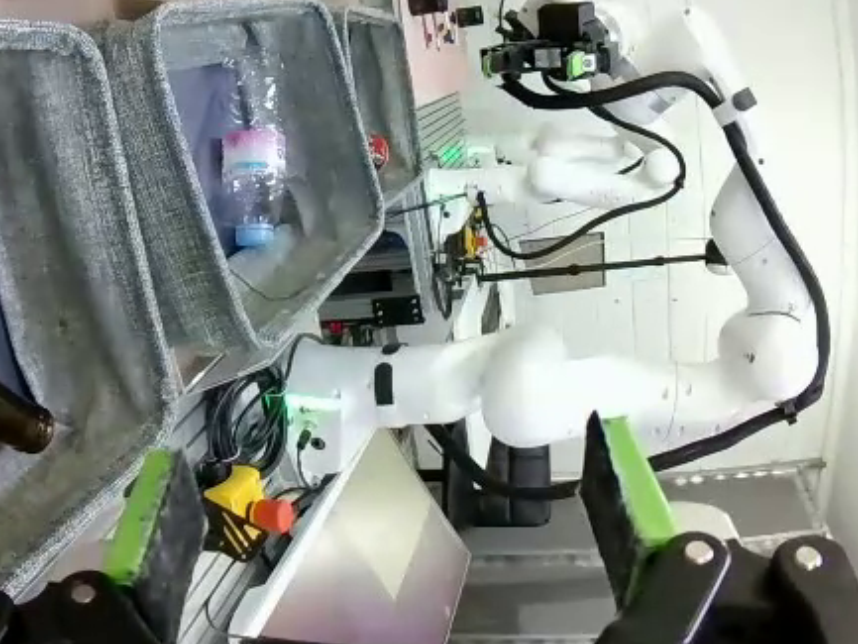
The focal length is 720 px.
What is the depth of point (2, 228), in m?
0.351
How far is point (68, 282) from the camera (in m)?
0.370
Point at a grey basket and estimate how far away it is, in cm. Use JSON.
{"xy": [216, 310], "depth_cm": 41.8}
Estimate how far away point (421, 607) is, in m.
1.112
